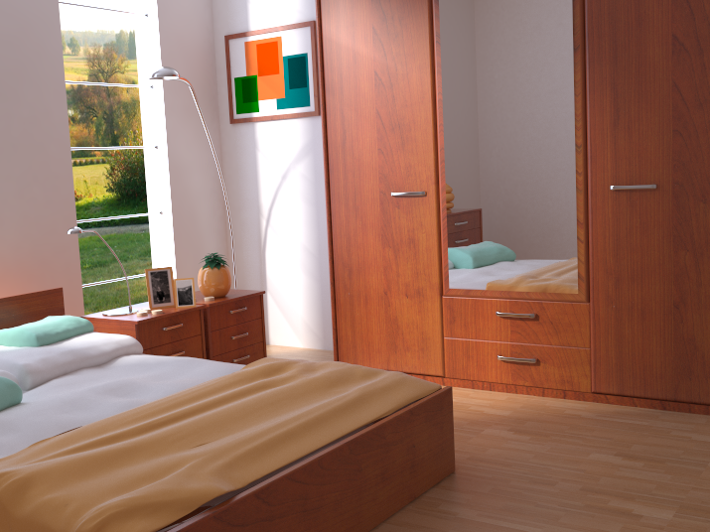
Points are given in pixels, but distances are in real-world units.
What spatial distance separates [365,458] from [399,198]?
1.86 m

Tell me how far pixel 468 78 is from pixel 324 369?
5.08ft

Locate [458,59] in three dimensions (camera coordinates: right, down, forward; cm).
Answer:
(45, -91, 391)

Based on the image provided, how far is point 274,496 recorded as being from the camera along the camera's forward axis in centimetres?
216

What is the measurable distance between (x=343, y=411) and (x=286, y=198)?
2.60 metres

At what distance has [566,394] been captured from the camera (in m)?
3.84

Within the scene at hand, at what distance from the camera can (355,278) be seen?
434cm

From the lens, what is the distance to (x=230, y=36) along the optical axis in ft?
16.8

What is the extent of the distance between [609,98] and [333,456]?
79.1 inches

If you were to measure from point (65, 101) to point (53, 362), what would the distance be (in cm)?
159

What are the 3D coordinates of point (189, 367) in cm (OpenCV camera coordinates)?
(-64, 40, 339)

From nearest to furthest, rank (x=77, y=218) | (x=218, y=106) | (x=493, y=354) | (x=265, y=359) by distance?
(x=265, y=359) < (x=493, y=354) < (x=218, y=106) < (x=77, y=218)

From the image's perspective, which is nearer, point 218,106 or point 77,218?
point 218,106

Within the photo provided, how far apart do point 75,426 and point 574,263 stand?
7.02 feet

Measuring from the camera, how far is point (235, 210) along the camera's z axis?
5296mm

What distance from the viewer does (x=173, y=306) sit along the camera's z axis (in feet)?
13.6

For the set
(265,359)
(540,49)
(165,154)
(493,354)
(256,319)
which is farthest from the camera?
(165,154)

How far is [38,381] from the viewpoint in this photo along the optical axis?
3191mm

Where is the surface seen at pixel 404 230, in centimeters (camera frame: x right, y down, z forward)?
(23, -17, 417)

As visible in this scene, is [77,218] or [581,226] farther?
[77,218]

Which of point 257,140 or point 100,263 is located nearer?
point 257,140

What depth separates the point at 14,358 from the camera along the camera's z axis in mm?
3257

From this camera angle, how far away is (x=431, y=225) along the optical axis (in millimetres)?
4086
